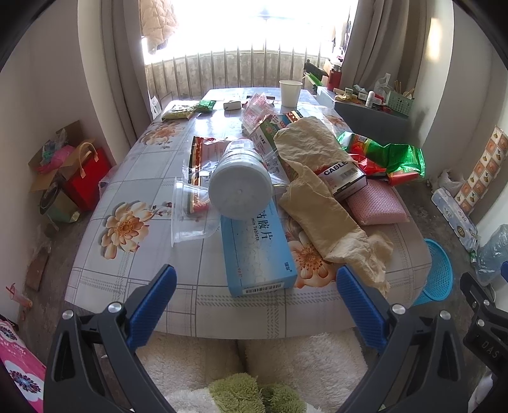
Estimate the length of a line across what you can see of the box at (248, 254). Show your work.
True size ≈ 7.0 cm
Opposite edges: (225, 262), (286, 242)
Size in the image = sqrt((286 - 225)^2 + (262 - 242)^2) = 64 px
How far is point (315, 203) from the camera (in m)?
0.25
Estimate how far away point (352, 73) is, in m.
0.94
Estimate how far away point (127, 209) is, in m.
0.29
